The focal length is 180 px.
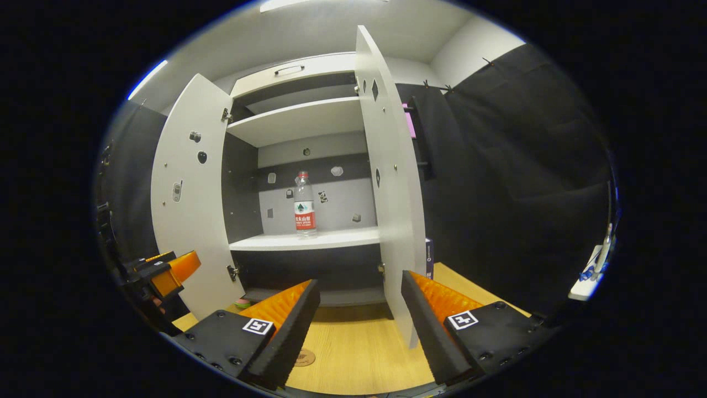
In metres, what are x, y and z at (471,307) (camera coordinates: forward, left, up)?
(0.072, -0.072, -0.072)

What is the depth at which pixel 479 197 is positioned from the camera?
0.898 m

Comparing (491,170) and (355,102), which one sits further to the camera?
(491,170)

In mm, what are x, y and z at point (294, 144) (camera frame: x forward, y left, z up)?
(735, 276, 305)

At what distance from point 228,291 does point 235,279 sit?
6.2 cm

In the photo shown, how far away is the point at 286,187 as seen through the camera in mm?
744

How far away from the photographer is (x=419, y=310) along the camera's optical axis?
0.087m

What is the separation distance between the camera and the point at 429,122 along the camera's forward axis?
951 millimetres

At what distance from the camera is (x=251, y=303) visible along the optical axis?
510 mm

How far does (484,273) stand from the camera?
84.1 centimetres

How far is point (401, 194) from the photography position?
0.222 m

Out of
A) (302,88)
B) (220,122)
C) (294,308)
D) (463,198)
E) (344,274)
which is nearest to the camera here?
(294,308)

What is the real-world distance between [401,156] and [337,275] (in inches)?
26.46

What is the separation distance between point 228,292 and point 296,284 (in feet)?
0.923

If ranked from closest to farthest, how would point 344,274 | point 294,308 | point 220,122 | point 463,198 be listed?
point 294,308
point 220,122
point 344,274
point 463,198

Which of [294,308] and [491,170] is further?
[491,170]

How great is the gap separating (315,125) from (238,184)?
39.3cm

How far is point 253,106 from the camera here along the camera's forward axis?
1.841ft

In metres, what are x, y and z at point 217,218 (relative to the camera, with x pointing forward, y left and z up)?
(0.433, 0.431, -0.052)

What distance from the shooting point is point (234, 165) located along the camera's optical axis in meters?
0.541

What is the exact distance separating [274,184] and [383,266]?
0.605 metres

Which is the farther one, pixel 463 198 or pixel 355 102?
pixel 463 198

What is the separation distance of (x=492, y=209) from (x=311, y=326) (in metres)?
1.133
